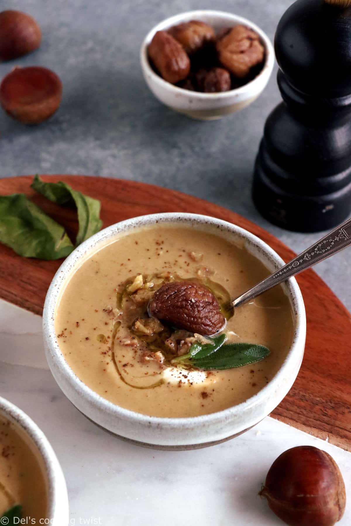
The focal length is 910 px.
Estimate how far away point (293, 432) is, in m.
0.469
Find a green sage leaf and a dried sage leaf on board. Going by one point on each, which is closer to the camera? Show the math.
Green sage leaf: pixel (231, 356), depth ≈ 45.3 cm
Dried sage leaf on board: pixel (72, 199), depth ≈ 56.4 cm
Depths: 45.3 < 56.4
Closer to the camera: green sage leaf
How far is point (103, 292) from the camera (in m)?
0.481
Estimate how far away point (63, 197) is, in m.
0.564
